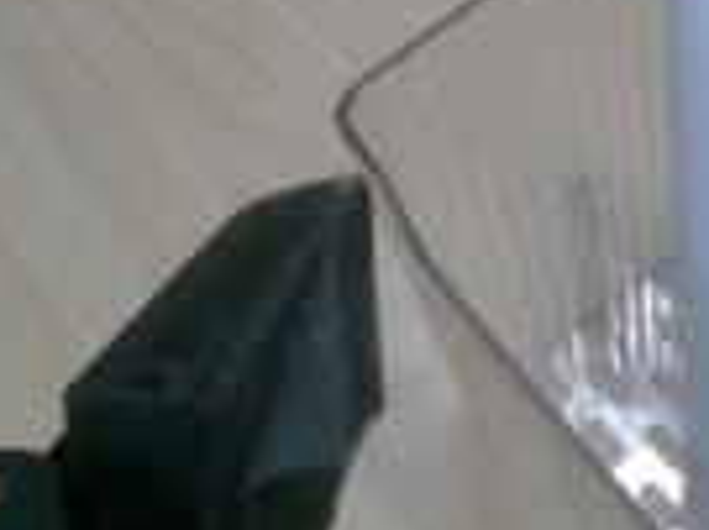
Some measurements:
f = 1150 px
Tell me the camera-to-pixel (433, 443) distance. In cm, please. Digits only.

27.0

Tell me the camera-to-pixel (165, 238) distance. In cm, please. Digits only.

32.0

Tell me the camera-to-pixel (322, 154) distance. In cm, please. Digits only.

32.4

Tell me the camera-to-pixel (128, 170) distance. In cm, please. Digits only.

33.7

